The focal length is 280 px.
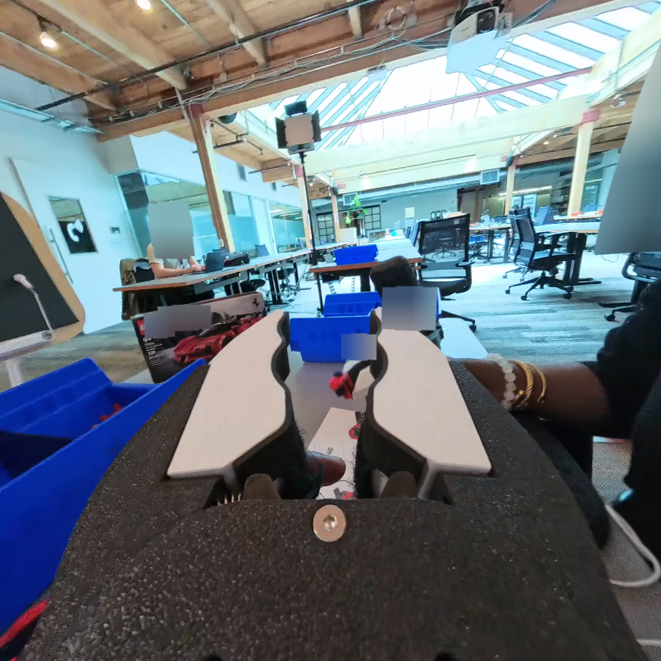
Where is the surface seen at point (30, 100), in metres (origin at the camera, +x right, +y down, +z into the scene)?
(-3.861, -2.969, 3.573)

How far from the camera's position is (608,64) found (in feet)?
13.026

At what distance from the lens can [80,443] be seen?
0.769 feet

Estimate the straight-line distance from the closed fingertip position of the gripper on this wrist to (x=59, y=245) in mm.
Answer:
5604

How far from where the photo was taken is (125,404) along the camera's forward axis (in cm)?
44.1

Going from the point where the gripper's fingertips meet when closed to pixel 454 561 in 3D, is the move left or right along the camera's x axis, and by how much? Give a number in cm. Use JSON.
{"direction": "right", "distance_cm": 2.0}

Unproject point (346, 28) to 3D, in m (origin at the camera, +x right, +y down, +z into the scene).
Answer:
(0.194, -3.672, 3.367)

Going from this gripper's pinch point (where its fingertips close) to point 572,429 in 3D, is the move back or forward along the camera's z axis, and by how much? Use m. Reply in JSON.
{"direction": "forward", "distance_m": 0.188}

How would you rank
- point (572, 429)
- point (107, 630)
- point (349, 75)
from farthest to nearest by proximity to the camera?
point (349, 75), point (572, 429), point (107, 630)

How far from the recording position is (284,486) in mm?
101

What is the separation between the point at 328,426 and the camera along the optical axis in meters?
0.373

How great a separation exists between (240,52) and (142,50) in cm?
114.6

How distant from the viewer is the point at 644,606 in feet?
0.559

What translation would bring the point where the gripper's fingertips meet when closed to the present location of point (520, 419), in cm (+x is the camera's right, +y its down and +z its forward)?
(21.4, 10.9, 16.8)

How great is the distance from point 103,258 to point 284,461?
5.952m

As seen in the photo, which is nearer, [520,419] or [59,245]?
[520,419]

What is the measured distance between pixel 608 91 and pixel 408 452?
22.169ft

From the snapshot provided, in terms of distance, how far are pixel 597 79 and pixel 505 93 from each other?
4.228 feet

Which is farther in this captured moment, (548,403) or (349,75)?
(349,75)

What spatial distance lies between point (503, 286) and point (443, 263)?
183.6cm

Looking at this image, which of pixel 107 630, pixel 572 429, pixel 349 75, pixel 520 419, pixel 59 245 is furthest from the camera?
pixel 59 245

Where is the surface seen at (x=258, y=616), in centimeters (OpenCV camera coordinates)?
(-1.0, 4.1, 4.0)

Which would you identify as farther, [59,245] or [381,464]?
[59,245]

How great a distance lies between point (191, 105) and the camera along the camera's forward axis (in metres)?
4.026

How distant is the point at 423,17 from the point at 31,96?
4.959 m

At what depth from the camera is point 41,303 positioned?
0.403 metres

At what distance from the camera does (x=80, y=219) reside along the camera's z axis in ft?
13.940
